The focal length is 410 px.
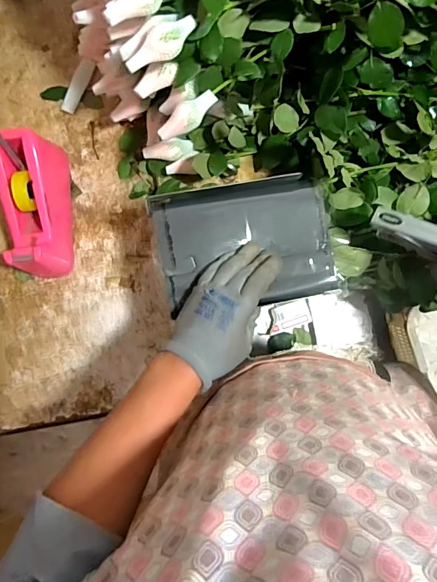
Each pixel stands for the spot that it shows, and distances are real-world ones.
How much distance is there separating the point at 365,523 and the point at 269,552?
0.053 m

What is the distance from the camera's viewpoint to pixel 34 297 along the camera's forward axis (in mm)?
643

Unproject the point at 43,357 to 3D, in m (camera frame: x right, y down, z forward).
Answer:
(-0.259, 0.095, 0.644)

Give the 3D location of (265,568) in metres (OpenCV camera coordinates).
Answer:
(0.024, 0.139, 0.224)

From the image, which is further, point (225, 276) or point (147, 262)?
point (147, 262)

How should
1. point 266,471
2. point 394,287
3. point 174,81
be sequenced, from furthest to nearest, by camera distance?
point 394,287 > point 174,81 > point 266,471

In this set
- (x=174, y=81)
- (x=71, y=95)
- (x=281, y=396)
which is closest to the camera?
(x=281, y=396)

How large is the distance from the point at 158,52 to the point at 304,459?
389mm

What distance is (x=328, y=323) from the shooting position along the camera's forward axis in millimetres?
635

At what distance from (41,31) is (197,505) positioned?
718 millimetres

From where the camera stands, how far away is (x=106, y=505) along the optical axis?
15.15 inches

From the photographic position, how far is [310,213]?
0.496 meters

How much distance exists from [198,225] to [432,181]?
29.7 cm

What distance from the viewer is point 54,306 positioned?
644 millimetres

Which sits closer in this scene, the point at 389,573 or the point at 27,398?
the point at 389,573

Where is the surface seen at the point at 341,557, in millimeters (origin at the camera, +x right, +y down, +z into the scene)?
(62, 132, 219)

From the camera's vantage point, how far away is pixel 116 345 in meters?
0.646

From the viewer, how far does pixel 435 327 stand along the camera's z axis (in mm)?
1291

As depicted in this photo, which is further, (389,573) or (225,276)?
(225,276)

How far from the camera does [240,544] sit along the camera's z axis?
243 mm

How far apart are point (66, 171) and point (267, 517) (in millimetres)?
547

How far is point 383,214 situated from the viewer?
431mm

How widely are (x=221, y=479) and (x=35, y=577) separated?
0.576ft
